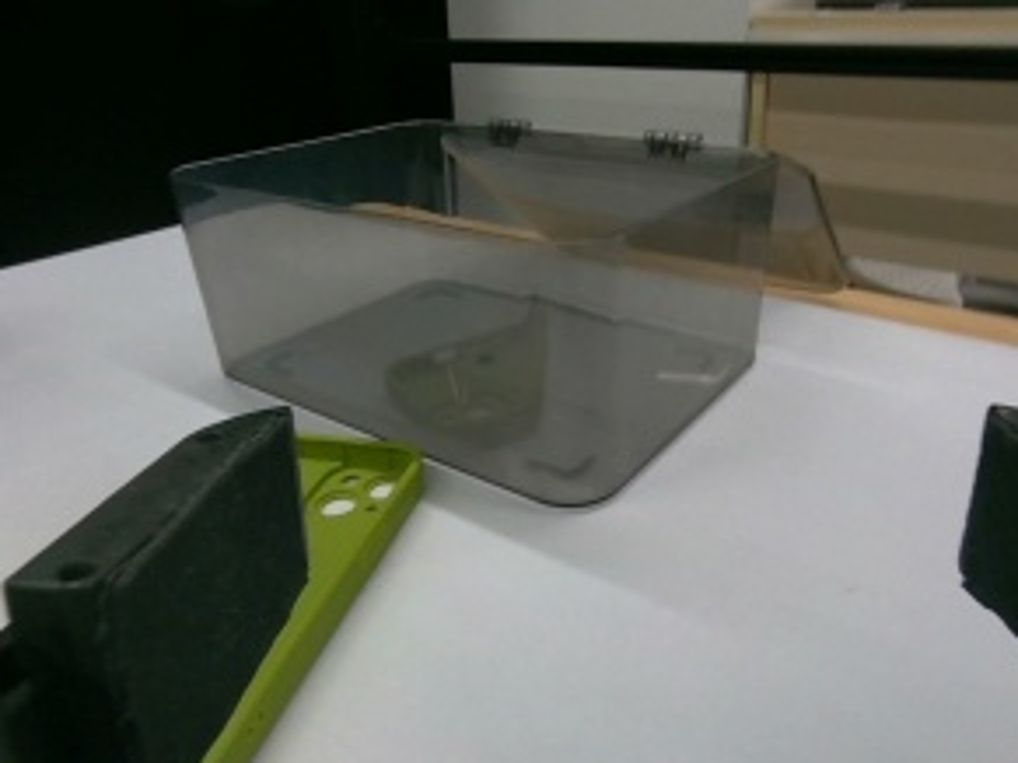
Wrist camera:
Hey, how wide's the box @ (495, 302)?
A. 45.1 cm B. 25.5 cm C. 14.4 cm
B

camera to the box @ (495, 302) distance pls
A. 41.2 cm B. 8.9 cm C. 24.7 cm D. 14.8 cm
C

